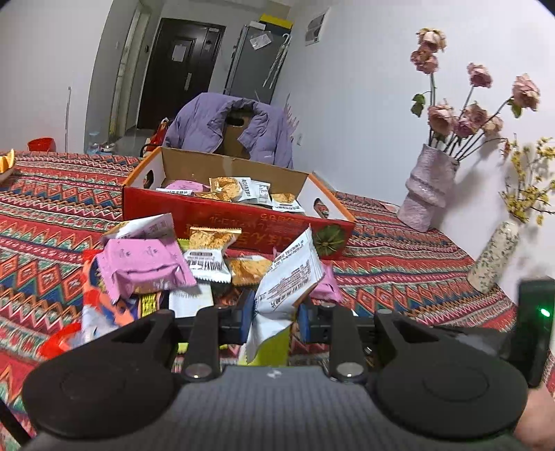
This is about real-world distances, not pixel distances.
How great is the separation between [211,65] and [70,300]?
4.72 meters

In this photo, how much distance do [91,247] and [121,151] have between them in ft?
10.53

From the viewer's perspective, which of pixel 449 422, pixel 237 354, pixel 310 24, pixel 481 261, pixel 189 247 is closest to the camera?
pixel 449 422

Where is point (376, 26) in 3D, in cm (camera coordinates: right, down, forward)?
(56.7, -114.7, 102.7)

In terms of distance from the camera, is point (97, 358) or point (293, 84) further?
point (293, 84)

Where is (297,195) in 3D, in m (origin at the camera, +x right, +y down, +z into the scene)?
(0.050, -0.081, 0.575)

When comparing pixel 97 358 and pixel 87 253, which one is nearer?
pixel 97 358

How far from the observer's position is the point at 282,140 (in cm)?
122.4

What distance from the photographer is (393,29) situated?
90.7 cm

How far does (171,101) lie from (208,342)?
4824 millimetres

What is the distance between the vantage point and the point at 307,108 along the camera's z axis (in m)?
1.83

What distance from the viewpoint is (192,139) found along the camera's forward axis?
3.688 ft

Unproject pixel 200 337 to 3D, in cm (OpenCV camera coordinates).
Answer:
(-2.4, 3.4, 7.7)

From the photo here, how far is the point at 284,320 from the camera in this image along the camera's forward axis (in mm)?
128

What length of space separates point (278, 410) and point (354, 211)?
2.126 ft

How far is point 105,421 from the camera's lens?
33 mm

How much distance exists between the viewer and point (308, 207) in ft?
1.74

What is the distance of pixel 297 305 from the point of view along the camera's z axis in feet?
0.39

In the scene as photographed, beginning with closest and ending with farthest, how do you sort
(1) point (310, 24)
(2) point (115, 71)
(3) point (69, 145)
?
(1) point (310, 24)
(3) point (69, 145)
(2) point (115, 71)

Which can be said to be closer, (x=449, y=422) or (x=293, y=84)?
(x=449, y=422)

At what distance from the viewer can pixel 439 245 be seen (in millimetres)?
629

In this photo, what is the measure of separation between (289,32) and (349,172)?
2.34 meters

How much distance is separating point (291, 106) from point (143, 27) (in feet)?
9.42
